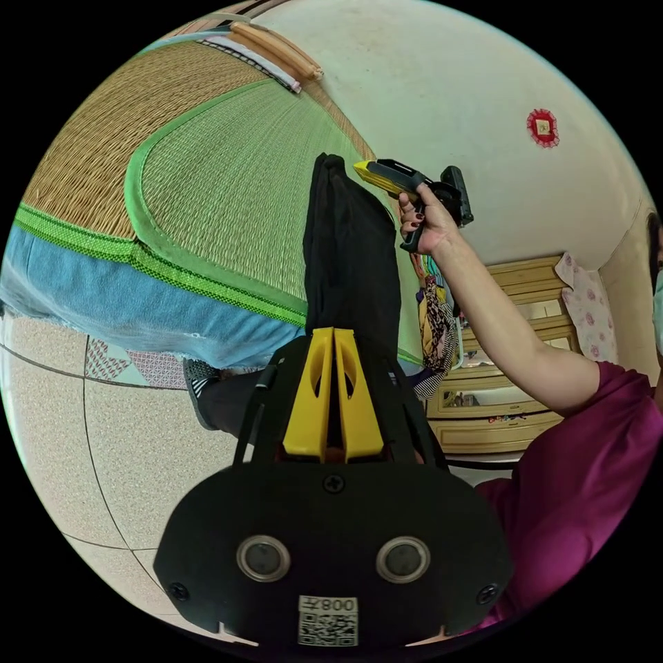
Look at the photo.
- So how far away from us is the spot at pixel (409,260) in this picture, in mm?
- Approximately 1114 millimetres.
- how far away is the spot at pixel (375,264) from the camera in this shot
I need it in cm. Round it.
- It's roughly 41 centimetres from the lens.
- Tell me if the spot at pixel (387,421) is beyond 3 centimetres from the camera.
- Yes.
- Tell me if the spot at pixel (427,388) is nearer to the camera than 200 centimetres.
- Yes.
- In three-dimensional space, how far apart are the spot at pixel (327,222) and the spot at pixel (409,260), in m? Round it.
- approx 1.00 metres
